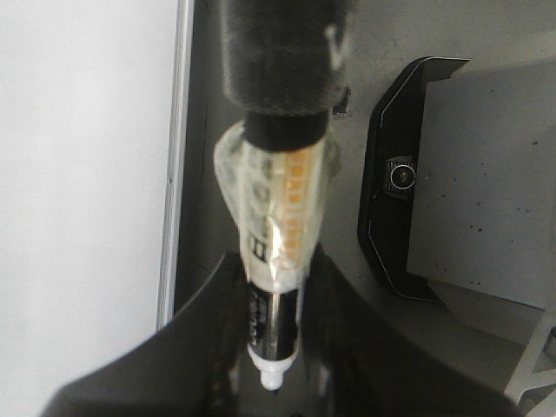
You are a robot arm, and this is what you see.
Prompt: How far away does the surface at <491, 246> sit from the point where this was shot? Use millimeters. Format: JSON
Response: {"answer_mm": 587}

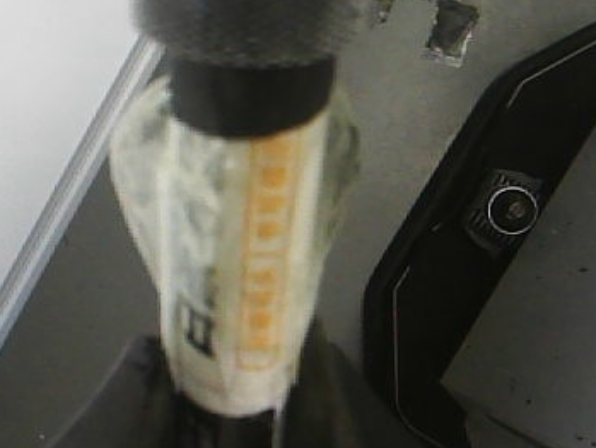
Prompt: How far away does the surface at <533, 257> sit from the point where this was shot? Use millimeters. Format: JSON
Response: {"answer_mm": 825}

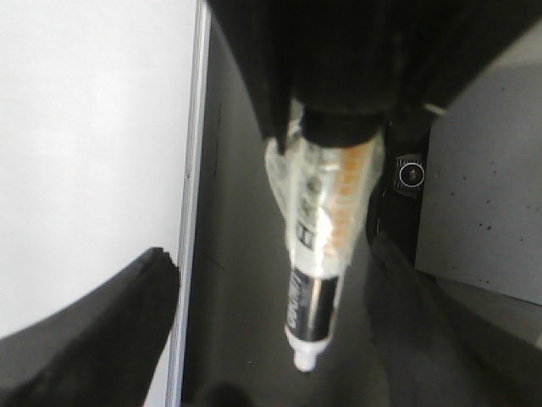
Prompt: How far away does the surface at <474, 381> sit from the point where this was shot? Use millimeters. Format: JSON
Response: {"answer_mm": 69}

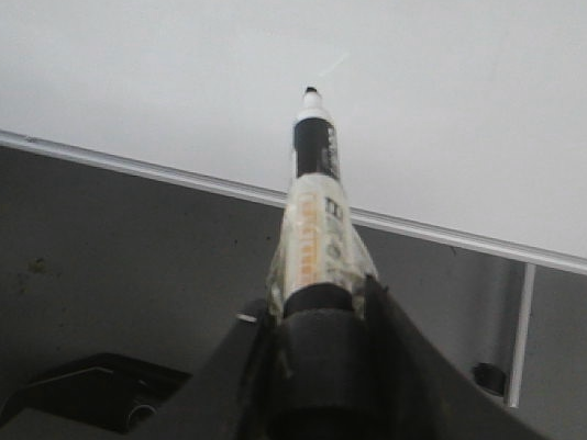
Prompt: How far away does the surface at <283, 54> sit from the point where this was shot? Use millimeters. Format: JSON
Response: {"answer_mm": 358}

